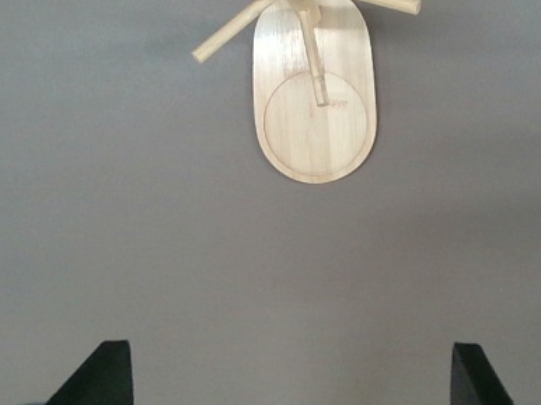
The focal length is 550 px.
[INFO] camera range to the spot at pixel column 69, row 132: 65.9 cm.
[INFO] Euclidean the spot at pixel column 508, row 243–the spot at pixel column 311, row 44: 35.1 cm.
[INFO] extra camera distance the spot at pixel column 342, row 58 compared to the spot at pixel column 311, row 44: 13.3 cm.
